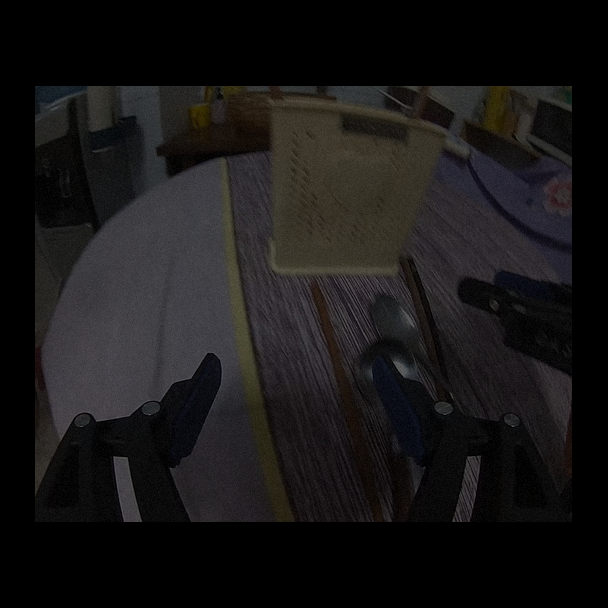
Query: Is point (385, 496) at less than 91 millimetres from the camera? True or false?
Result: False
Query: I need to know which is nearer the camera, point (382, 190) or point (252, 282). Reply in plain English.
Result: Between point (382, 190) and point (252, 282), the one that comes first in depth is point (382, 190).
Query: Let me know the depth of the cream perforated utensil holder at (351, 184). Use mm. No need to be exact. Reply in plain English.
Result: The camera is separated from the cream perforated utensil holder at (351, 184) by 184 millimetres.
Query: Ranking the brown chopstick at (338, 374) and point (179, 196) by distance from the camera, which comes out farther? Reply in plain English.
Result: Of the two, the brown chopstick at (338, 374) and point (179, 196), the farther is point (179, 196).
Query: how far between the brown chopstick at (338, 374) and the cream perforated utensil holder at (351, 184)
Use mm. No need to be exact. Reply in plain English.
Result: The distance from the brown chopstick at (338, 374) to the cream perforated utensil holder at (351, 184) is 144 millimetres.
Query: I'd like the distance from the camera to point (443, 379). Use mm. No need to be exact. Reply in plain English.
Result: Point (443, 379) appears at a camera distance of 182 millimetres.
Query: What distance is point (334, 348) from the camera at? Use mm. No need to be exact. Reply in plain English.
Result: The depth of point (334, 348) is 197 millimetres.
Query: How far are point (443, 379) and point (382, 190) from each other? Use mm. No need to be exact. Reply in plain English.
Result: Point (443, 379) and point (382, 190) are 161 millimetres apart.
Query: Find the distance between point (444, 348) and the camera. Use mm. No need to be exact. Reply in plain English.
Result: The estimated depth of point (444, 348) from the camera is 204 millimetres.
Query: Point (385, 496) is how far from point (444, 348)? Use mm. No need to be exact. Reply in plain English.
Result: The direct distance between point (444, 348) and point (385, 496) works out to 135 millimetres.
